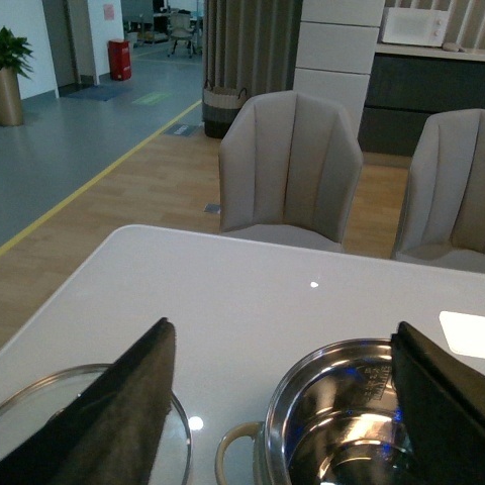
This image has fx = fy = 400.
From the wrist cam's viewpoint, getting the tool on the pot at (346, 423) means going down.
The sideways correction needed to align the end effector with the pot at (346, 423) is 9.2cm right.
The gripper's remaining advance to be level with the pot at (346, 423) is 17.8cm.
